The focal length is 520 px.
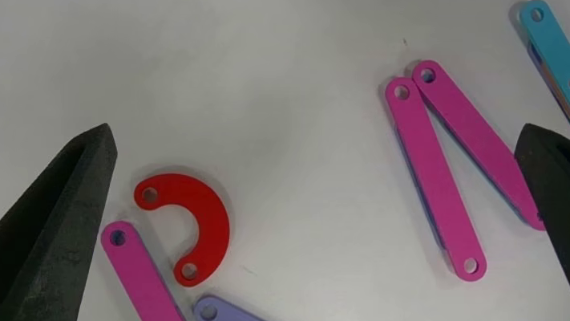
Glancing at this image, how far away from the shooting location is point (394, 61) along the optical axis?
0.327m

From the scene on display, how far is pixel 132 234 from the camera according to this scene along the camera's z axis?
29.4cm

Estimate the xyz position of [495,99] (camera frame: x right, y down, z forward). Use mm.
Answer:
(135, -39, 331)

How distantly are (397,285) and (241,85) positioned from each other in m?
0.155

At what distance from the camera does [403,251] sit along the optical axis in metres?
0.318

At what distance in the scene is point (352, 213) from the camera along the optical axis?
12.49 inches

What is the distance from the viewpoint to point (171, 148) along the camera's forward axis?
31.1 centimetres

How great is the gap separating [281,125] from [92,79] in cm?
11.8

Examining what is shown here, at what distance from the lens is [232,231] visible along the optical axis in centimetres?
31.0

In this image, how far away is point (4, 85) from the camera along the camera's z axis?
30.7 cm

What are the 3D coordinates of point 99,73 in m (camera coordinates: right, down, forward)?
(-0.113, -0.053, 0.312)

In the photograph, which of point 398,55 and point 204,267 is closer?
point 204,267

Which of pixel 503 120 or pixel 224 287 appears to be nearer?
pixel 224 287

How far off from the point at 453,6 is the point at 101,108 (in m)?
0.230

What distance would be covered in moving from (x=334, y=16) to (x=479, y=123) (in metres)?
0.111

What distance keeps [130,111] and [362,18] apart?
0.511 feet

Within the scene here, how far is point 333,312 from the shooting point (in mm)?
312

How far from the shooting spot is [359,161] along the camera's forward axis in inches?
12.61

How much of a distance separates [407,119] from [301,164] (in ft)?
0.229

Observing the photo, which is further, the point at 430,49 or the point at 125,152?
the point at 430,49

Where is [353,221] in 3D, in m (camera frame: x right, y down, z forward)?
(0.042, 0.037, 0.317)
